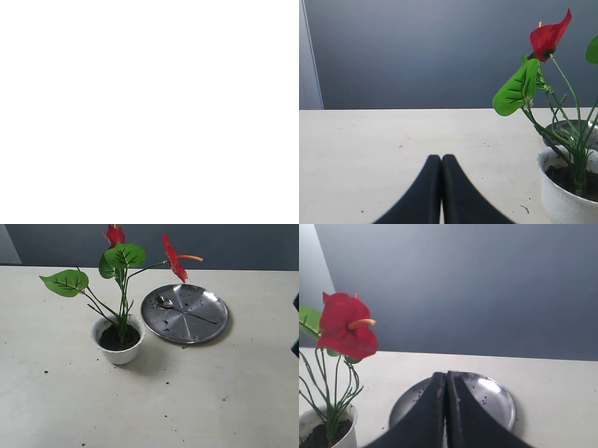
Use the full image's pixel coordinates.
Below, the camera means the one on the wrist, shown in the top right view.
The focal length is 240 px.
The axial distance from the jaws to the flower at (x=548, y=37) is 26.9 cm.
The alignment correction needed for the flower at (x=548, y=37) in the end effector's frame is 15.7 cm to the right and 4.2 cm up.
